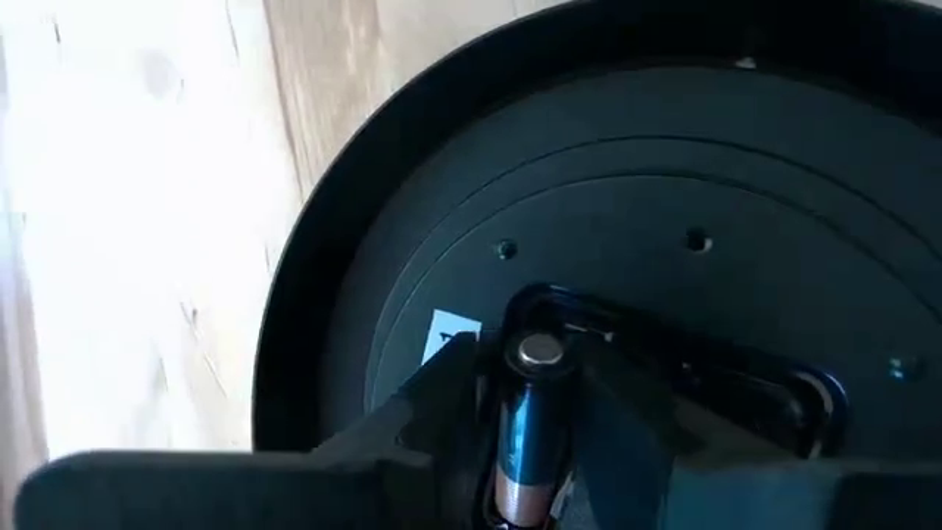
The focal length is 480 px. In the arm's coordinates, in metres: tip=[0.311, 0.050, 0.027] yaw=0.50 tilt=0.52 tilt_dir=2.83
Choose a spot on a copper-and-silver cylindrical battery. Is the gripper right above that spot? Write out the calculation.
Copper-and-silver cylindrical battery: pixel (526, 429)
Going straight down, the gripper lands at: (518, 351)
Error right in the image: about 0.007 m
Error up in the image: about -0.012 m
Image right, in the arm's axes = (cos(yaw), sin(yaw)) = (cos(0.50), sin(0.50)) = (0.878, 0.479)
Image up, in the arm's axes = (-sin(yaw), cos(yaw)) = (-0.479, 0.878)
Move = error right * image right + error up * image up = 0.007 * (0.878, 0.479) + (-0.012) * (-0.479, 0.878) = (0.012, -0.007) m
Target = tip + move = (0.311, 0.050) + (0.012, -0.007) = (0.323, 0.043) m
Distance to move = sqrt(0.012^2 + (-0.007)^2) = 0.014 m
Lined up (within 0.02 m)? 0.014 < 0.02, so yes
